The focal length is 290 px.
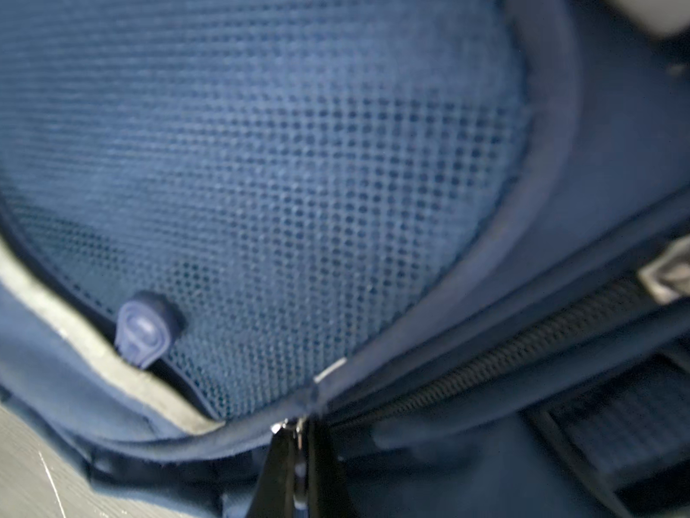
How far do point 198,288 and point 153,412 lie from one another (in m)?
0.049

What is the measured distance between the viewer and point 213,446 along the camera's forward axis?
0.306 feet

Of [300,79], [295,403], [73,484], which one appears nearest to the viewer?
[300,79]

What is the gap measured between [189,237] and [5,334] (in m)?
0.081

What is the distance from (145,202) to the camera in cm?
6.1

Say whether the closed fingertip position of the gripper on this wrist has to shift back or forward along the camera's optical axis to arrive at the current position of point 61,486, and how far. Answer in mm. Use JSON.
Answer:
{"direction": "forward", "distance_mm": 101}

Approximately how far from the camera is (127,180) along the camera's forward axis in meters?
0.060

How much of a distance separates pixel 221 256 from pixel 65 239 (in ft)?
0.149

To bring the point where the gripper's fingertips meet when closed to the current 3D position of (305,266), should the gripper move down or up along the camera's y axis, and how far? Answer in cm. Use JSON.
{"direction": "up", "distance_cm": 4.9}

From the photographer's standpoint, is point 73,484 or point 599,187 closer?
point 599,187

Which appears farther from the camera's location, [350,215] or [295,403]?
[295,403]

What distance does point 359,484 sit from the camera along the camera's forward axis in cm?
10.4

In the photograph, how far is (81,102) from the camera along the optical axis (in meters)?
0.056

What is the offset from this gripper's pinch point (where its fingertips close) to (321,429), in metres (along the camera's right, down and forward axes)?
(0.008, -0.007, -0.013)

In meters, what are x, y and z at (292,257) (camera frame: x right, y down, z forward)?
(-0.012, 0.000, 0.065)

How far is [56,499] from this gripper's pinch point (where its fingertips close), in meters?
0.272

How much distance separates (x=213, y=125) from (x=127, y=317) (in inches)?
2.04

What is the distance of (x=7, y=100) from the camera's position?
0.193 feet

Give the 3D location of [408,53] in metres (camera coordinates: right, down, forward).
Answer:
(0.011, -0.033, 0.053)

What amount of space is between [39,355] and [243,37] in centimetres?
10.9

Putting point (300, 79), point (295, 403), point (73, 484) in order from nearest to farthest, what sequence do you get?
point (300, 79) < point (295, 403) < point (73, 484)

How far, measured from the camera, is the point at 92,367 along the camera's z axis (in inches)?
3.01

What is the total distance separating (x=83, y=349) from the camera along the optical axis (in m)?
0.074

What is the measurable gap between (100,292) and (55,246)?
0.66 inches

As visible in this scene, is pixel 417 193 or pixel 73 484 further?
pixel 73 484

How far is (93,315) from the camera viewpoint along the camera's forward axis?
7.3 centimetres

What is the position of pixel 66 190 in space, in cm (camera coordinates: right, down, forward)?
(-6.9, -1.6, 6.2)
